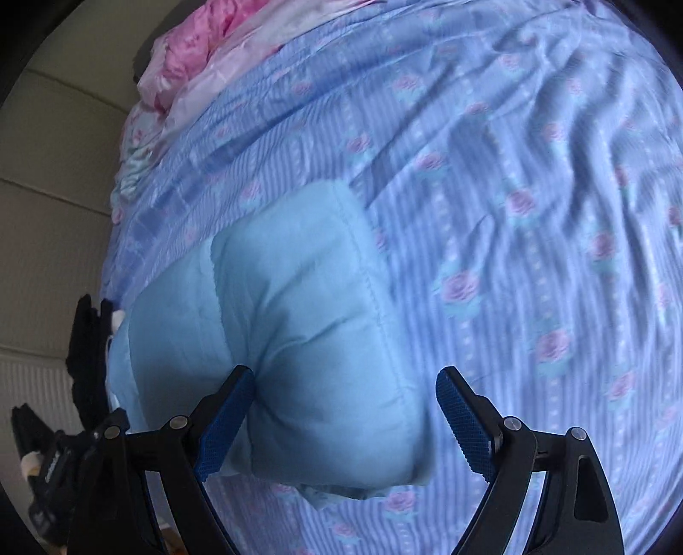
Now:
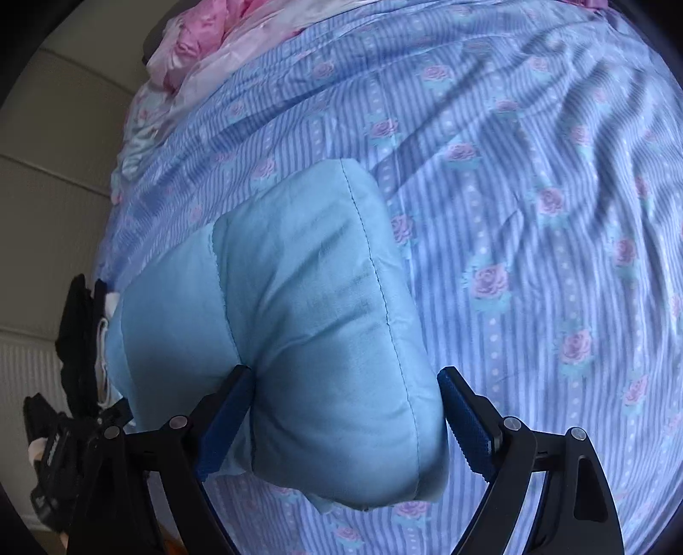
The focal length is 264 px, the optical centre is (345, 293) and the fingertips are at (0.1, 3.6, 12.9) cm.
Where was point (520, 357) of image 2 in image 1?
[494, 358]
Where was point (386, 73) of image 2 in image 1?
[358, 87]
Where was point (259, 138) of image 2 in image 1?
[245, 160]
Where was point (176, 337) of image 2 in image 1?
[176, 344]
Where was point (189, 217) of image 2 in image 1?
[186, 238]
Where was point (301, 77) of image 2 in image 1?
[280, 97]
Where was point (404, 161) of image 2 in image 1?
[376, 175]
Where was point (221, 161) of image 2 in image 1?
[212, 183]
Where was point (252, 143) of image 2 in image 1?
[238, 165]
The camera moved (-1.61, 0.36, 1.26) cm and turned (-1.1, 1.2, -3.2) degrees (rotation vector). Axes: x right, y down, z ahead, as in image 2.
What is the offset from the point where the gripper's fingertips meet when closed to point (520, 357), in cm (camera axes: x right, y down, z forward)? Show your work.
Same point in image 1: (494, 358)
Lens distortion: too large to triangulate
Depth ≈ 11.3 cm
Right of the camera ≈ 9.2 cm
Down from the camera ≈ 3.4 cm
Offset = (right, down, depth) - fingertips = (9.2, 3.4, 11.3) - (0.1, 3.6, 12.9) = (9.1, -0.2, -1.6) cm
If I closed now, would that point be between the fingertips? no
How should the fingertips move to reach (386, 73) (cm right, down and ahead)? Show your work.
Same point in image 1: (358, 87)
Lens distortion: too large to triangulate
Depth ≈ 16.0 cm
Right of the camera ≈ 3.4 cm
Down from the camera ≈ -18.4 cm
Offset = (right, down, depth) - fingertips = (3.4, -18.4, 16.0) - (0.1, 3.6, 12.9) = (3.3, -22.0, 3.1) cm
If I closed now, would that point be between the fingertips? no
